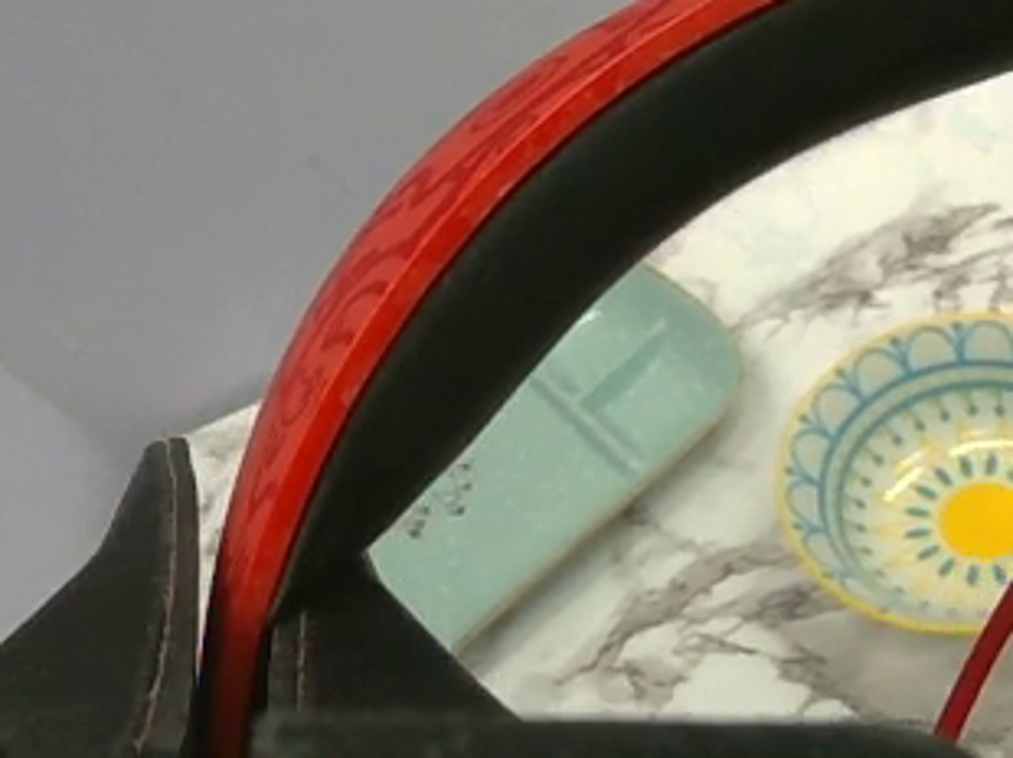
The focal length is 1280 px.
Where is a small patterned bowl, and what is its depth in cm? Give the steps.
Location: (932, 442)
Opposite edges: (839, 600), (1009, 317)
Apparent span = √((1009 − 839)² + (600 − 317)²) = 330 px
Real span ≈ 12.2 cm
Distance = focal length × real span / apparent span = 1280 × 12.2 / 330 = 47.3 cm
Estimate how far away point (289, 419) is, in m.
0.10
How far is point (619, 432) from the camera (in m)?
0.58
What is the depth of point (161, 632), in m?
0.10
